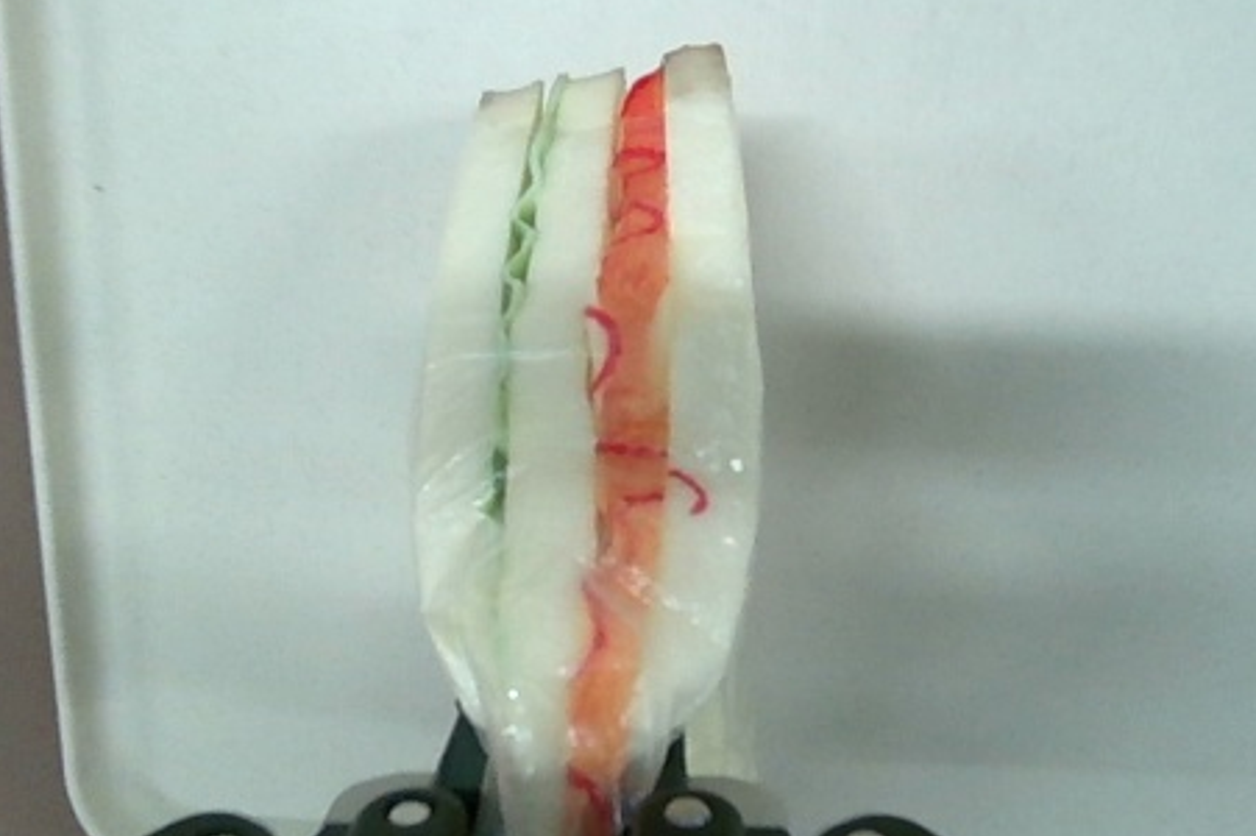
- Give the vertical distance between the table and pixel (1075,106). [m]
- It's 0.000 m up.
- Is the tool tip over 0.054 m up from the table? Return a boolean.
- true
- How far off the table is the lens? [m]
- The camera is at 0.251 m.
